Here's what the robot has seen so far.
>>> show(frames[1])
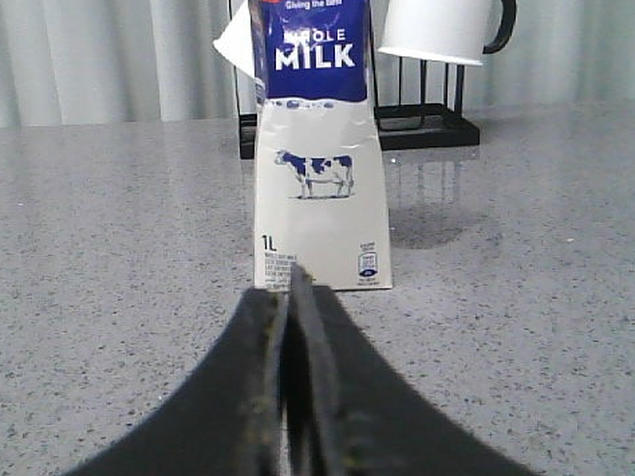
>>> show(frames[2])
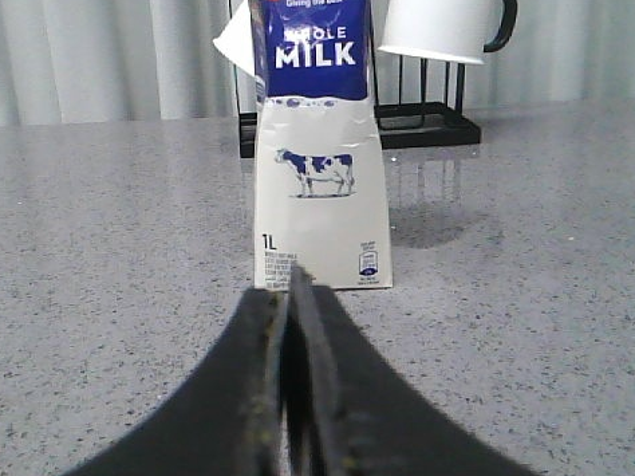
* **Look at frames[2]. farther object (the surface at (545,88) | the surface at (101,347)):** the surface at (545,88)
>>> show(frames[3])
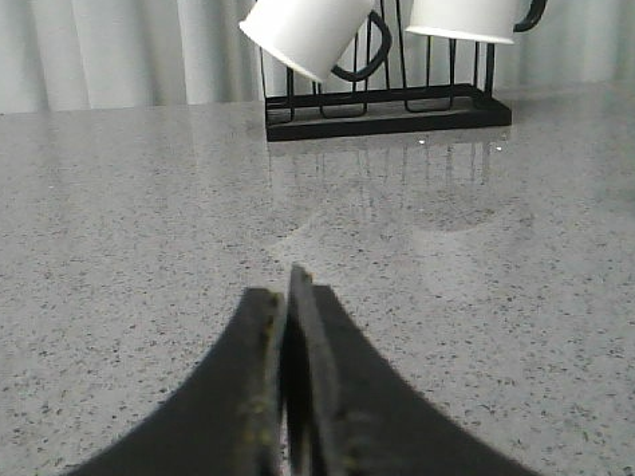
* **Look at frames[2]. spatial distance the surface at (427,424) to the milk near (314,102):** 10 in
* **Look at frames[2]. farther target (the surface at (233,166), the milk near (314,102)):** the surface at (233,166)
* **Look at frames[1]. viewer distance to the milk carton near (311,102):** 12 in
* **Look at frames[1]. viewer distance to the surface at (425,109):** 28 in
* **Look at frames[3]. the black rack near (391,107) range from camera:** 28 in
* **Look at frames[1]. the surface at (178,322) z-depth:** 13 in
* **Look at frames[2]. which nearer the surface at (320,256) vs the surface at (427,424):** the surface at (427,424)
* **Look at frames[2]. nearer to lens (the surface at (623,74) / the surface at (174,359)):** the surface at (174,359)
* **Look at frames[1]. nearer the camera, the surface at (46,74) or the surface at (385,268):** the surface at (385,268)
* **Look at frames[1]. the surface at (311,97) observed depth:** 12 in
